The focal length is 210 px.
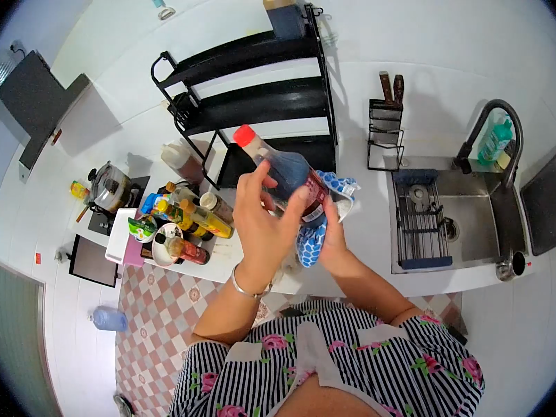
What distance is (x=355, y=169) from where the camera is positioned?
771mm

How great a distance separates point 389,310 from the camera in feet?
1.128

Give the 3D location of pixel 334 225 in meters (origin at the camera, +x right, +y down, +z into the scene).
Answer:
(0.097, 0.029, 0.357)

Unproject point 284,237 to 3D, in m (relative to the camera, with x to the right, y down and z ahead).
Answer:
(0.007, 0.035, 0.256)

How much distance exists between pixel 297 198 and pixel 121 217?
3.217 ft

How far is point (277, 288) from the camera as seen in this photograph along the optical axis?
25.85 inches

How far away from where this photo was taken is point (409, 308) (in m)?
0.339

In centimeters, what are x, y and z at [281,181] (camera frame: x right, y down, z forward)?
(0.5, -3.9, 31.3)

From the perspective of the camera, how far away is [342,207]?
35.7 cm

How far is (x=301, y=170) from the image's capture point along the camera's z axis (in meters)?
0.316

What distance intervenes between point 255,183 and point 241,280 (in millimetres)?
133

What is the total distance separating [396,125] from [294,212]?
2.081 feet

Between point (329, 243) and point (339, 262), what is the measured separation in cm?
4.4

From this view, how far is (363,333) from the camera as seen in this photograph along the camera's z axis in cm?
26.3

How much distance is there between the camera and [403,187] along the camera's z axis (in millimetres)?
719

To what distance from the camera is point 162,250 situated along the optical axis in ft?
2.465
